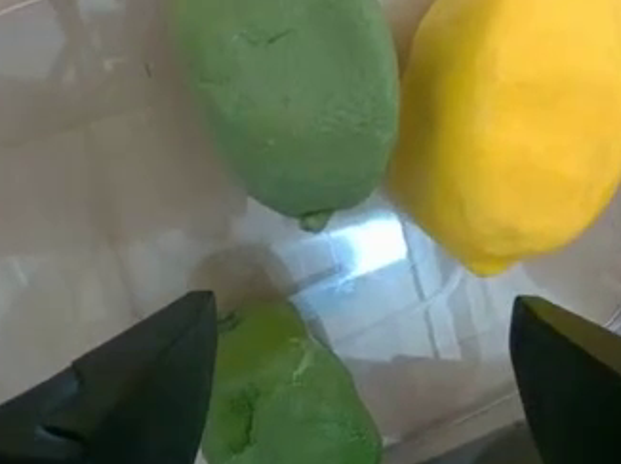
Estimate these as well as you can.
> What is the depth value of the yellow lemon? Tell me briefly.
11.8 cm from the camera.
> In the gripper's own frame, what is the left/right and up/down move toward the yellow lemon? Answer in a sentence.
The offset is 2.9 cm to the right and 3.4 cm up.
